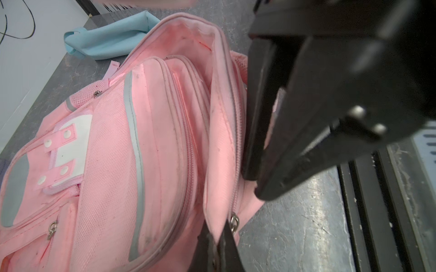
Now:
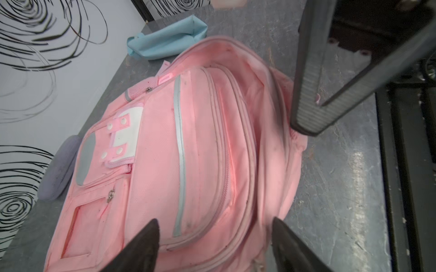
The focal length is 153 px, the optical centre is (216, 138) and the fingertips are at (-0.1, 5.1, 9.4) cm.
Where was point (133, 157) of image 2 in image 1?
[82, 174]
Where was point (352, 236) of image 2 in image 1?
[318, 223]
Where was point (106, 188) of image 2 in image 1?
[47, 221]
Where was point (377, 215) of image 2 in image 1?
[335, 199]
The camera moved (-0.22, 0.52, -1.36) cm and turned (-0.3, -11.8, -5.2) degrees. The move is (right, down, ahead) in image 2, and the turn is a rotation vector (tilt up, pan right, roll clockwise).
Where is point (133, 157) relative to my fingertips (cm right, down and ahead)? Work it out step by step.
Same point in image 1: (82, 174)
Lens distortion: small
Corrected for the turn = (82, 174) rotated by (0.3, 11.8, 5.2) degrees = (128, 159)
Disparity in x = 128 − 133 = -5 px, too small to triangulate
Depth ≈ 23.5 cm
Right of the camera = (x − centre x) × depth / focal length = (133 − 216) × 23.5 / 153 = -12.7 cm
Down from the camera = (y − centre y) × depth / focal length = (157 − 138) × 23.5 / 153 = 2.9 cm
Offset = (right, down, depth) − fingertips = (-12.7, 2.9, 23.5) − (-0.1, 5.1, 9.4) = (-12.6, -2.2, 14.1) cm
Between the fingers? no
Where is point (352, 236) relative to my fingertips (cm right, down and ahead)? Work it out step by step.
Same point in image 1: (318, 223)
Lens distortion: small
Corrected for the turn = (318, 223) rotated by (0.3, 11.8, 5.2) degrees = (361, 249)
Disparity in y = 249 − 236 = 13 px
Pixels from centre = 249 − 138 = 111 px
Depth = (focal length × move down − pixels from centre × move ahead) / disparity = (153 × 0.52 − 111 × (-1.36)) / 13 = (79.56 − (-150.96)) / 13 = 230.52 / 13 = 17.7 cm
Right of the camera ≈ 15.8 cm
Down from the camera ≈ 10.7 cm
Offset = (right, down, depth) − fingertips = (15.8, 10.7, 17.7) − (-0.1, 5.1, 9.4) = (15.9, 5.6, 8.3) cm
Between the fingers? no
